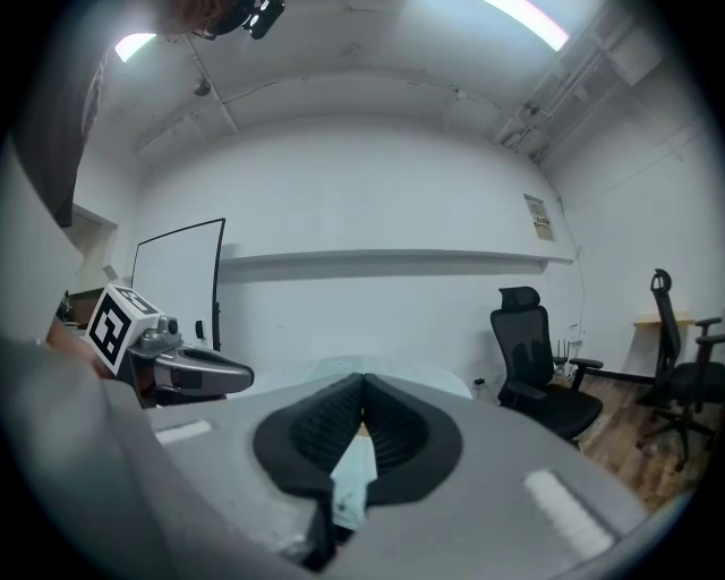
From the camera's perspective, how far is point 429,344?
4.090ft

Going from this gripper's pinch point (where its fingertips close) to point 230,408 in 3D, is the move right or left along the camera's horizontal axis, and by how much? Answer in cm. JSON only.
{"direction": "left", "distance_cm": 4.7}

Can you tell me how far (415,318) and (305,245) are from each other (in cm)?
96.2

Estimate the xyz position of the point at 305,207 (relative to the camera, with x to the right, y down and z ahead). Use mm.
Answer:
(-426, -600, 1159)

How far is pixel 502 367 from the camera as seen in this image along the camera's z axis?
4.143 ft

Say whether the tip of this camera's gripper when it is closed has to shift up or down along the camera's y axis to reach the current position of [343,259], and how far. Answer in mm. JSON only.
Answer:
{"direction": "up", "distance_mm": 275}

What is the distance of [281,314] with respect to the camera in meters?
1.20

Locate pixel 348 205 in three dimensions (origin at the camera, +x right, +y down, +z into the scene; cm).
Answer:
(-10.9, -61.6, 118.5)

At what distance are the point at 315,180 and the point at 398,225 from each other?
74.8 cm

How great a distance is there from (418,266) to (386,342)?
639 millimetres

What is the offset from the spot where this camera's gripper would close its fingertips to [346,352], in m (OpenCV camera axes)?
(-0.117, 0.410, 1.090)

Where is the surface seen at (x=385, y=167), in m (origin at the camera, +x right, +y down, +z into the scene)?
(0.191, -1.037, 1.268)

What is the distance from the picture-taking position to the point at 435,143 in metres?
1.38

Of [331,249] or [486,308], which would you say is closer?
[331,249]

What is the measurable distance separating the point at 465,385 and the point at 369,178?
1484mm

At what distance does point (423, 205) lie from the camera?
48.65 inches

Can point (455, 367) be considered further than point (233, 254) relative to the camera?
Yes

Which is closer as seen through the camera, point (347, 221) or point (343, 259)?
point (347, 221)

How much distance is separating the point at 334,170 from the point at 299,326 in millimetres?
1267

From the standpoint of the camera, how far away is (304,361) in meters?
1.15

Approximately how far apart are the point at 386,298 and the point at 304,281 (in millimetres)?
631

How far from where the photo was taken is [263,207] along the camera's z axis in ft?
3.74

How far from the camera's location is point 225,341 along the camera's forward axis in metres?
1.13

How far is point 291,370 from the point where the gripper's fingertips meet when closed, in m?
0.98

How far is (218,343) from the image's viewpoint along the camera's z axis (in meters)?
0.84
